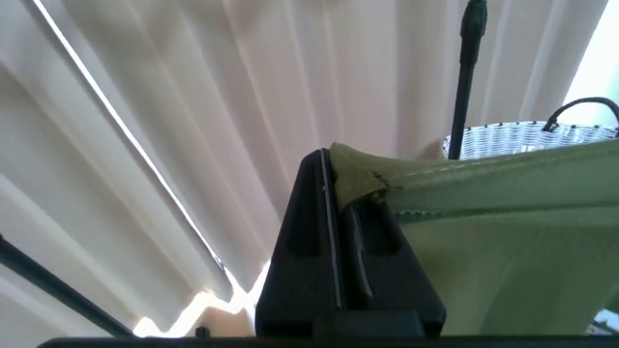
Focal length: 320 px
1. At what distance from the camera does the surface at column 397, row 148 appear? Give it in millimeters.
959 mm
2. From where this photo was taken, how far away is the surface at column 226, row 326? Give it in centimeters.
100.2 cm
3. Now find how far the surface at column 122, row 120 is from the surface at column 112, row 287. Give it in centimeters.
53.5 cm
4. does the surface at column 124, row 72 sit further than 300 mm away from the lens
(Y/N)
Y
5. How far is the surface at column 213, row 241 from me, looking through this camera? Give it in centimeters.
90.3 cm
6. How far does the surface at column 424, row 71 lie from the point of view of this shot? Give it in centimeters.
82.4 cm
